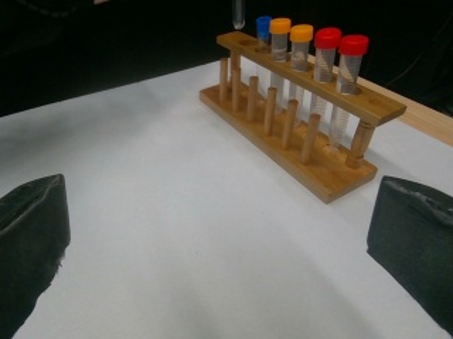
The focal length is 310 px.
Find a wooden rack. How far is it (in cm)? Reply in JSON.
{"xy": [331, 170], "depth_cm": 30.5}
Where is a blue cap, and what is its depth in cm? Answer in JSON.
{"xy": [262, 21], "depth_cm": 33.6}
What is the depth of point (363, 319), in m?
0.213
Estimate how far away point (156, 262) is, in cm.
25.6
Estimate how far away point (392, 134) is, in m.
0.364
